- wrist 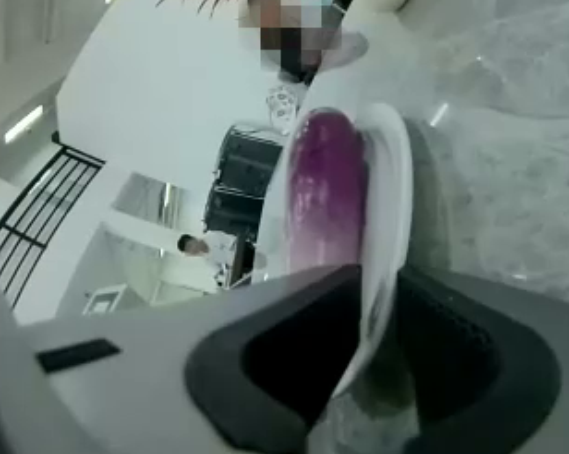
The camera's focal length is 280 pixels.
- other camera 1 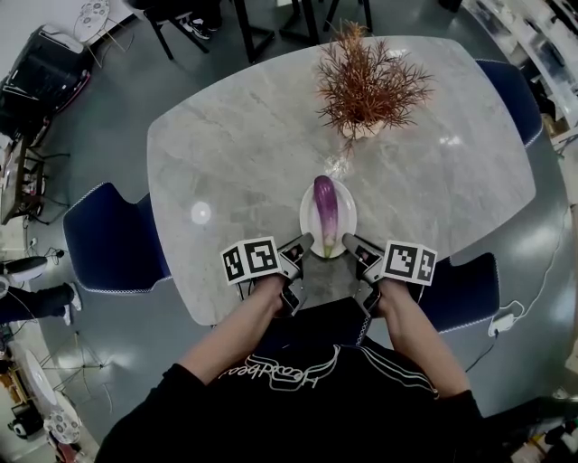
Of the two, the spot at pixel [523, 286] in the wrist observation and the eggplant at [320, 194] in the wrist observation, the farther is the eggplant at [320, 194] in the wrist observation.
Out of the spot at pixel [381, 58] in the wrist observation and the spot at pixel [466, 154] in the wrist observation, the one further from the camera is the spot at pixel [381, 58] in the wrist observation.
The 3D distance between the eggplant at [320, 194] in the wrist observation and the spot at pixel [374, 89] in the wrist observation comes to 0.126 m.
